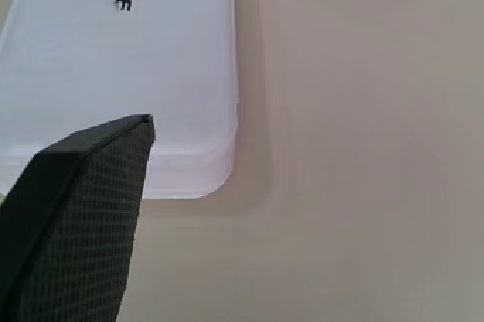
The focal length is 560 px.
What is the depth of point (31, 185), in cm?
6.8
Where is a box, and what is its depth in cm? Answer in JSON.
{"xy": [118, 30], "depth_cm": 19.7}
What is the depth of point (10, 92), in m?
0.17
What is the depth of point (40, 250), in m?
0.06
